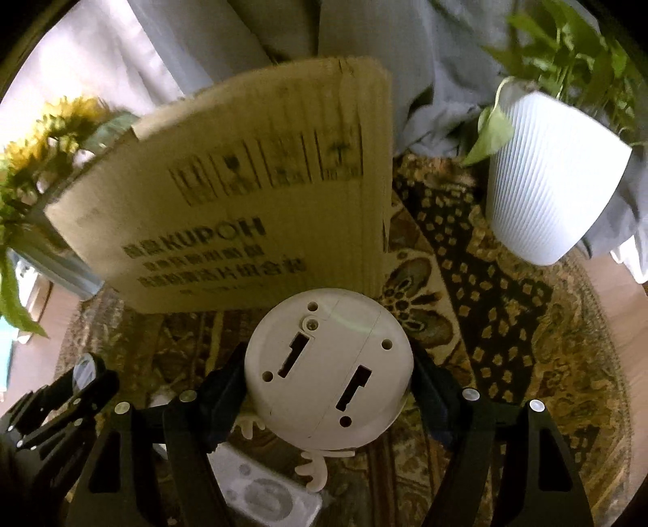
Taking depth into account, the point at 517,295 and the cardboard box at pixel 243,203 are 21.4 centimeters apart.
Taking depth into account, the point at 209,343 and the point at 448,327 are 18.2 centimeters apart.
Taking depth into account, the point at 467,379 and the point at 336,248 are 12.2 centimeters apart.
Taking depth into account, the point at 121,284 and the point at 453,196 are 33.7 centimeters apart.
